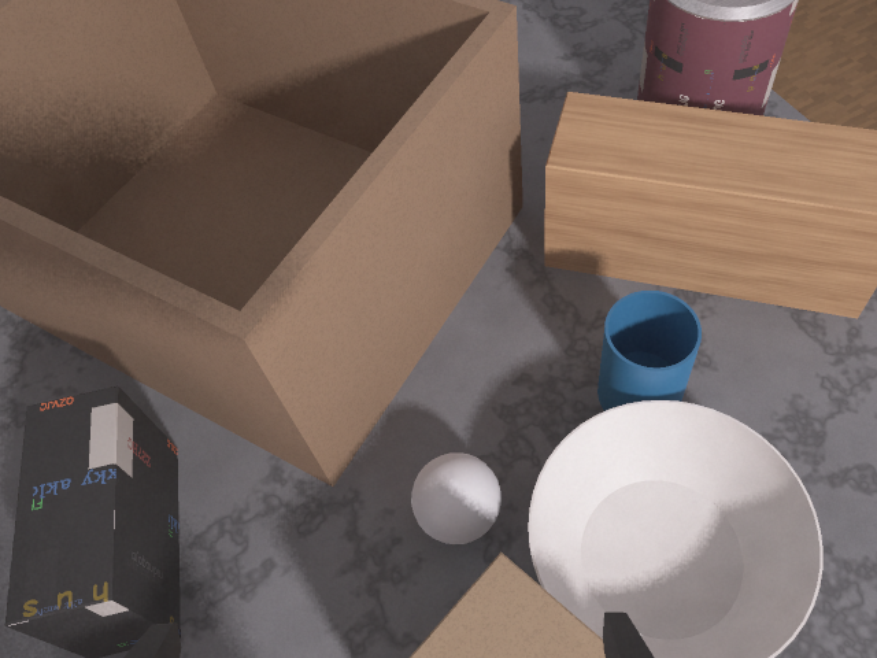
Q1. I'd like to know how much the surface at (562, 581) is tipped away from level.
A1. approximately 56 deg

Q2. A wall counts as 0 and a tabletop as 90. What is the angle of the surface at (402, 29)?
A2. approximately 0 deg

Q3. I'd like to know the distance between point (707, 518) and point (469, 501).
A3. approximately 11.1 cm

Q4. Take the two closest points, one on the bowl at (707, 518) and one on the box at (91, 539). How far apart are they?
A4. approximately 15.6 cm

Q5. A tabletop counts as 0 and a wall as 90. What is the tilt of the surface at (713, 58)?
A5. approximately 90 deg

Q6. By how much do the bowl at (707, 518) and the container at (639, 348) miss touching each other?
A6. approximately 0.4 cm

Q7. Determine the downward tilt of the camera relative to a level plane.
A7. approximately 57 deg

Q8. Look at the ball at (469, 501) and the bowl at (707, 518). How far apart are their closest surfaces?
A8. approximately 1.8 cm

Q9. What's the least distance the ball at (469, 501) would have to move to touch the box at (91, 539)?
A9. approximately 11.1 cm

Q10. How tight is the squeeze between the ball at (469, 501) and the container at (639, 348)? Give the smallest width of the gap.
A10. approximately 6.7 cm

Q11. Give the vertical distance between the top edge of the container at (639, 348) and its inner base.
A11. approximately 5.1 cm

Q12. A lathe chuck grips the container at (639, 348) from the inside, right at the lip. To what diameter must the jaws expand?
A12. approximately 3.9 cm

